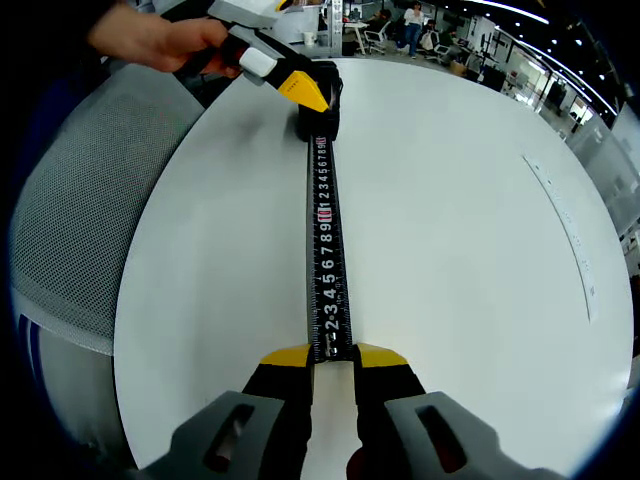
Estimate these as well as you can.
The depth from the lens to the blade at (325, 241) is 146 millimeters.
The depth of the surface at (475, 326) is 126 millimeters.
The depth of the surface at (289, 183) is 191 millimeters.
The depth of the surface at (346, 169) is 197 millimeters.
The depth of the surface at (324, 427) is 101 millimeters.
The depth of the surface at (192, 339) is 127 millimeters.
